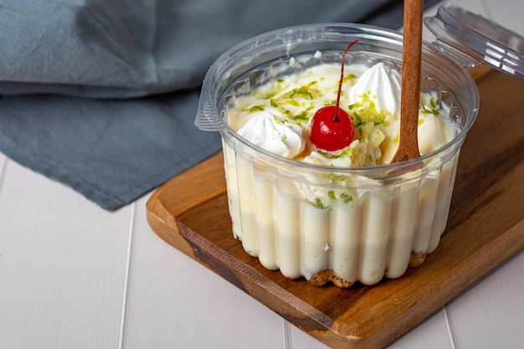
What's the z-distance of the cherry stem from the camera? Tell me briefly.
Answer: About 534 millimetres.
What's the z-distance of the red maraschino cherry from the camera? Tell me briefly.
Answer: About 514 millimetres.
What's the z-distance of the plastic container from the camera? Tell me briefly.
Answer: About 502 millimetres.
